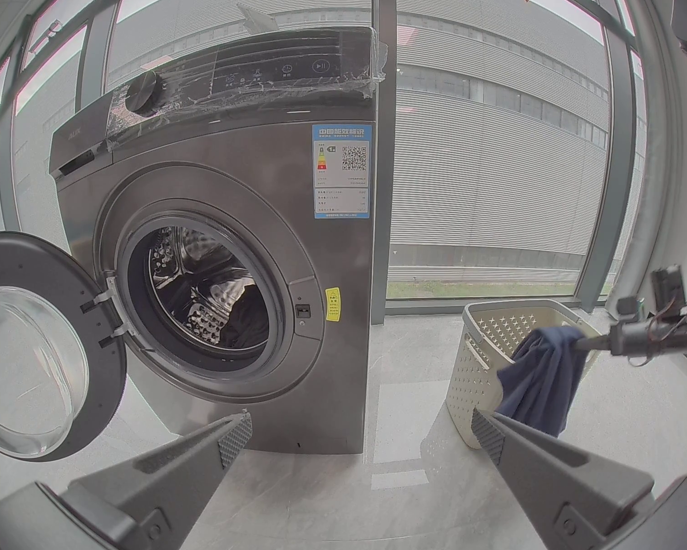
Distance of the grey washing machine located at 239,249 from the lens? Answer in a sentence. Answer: The depth of the grey washing machine located at 239,249 is 12.3 inches.
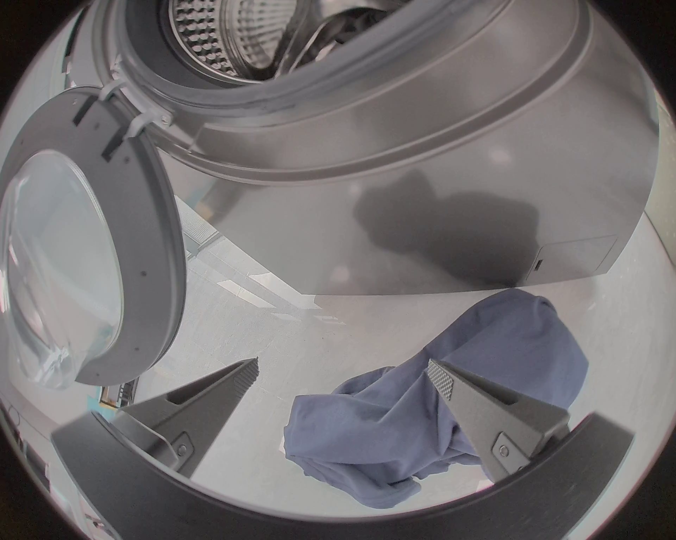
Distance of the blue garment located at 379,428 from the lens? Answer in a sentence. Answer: The depth of the blue garment located at 379,428 is 6.1 inches.
